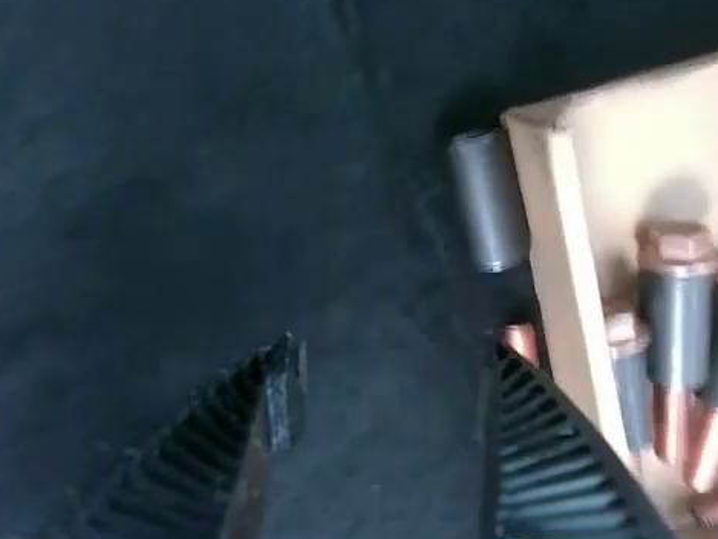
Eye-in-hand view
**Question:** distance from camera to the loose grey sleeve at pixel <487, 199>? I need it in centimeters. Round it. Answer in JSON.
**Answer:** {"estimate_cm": 18}

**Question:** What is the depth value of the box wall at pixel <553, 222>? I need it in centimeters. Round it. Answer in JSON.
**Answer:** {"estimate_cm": 17}

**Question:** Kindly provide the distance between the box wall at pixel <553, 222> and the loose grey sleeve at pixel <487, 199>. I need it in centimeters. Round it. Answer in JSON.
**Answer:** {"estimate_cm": 2}

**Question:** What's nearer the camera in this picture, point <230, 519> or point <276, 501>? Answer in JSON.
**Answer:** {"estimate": "point <230, 519>"}

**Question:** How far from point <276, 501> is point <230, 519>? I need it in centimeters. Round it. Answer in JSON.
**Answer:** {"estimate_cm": 13}

